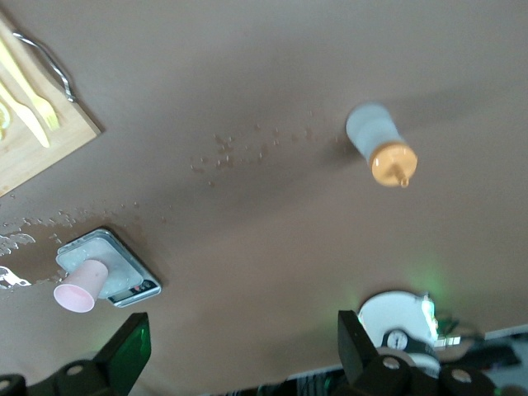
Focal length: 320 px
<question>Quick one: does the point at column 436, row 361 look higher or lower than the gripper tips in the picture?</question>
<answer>Lower.</answer>
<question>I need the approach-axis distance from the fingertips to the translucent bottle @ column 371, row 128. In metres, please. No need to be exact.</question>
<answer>0.30</answer>
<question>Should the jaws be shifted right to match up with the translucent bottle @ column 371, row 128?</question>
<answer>Yes.</answer>
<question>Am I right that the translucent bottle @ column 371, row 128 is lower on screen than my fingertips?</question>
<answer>No.</answer>
